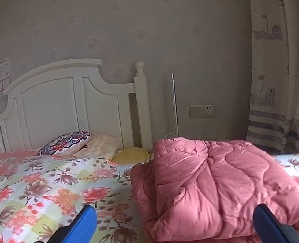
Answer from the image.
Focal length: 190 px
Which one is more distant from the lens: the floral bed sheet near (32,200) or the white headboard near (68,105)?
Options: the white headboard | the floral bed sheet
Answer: the white headboard
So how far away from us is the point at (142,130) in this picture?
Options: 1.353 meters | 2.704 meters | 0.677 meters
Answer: 1.353 meters
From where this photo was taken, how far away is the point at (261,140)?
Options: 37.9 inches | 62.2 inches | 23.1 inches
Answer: 37.9 inches
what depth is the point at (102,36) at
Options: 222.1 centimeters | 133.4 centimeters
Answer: 133.4 centimeters
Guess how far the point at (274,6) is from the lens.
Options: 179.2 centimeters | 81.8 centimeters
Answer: 81.8 centimeters
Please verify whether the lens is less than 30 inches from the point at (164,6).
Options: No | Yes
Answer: No
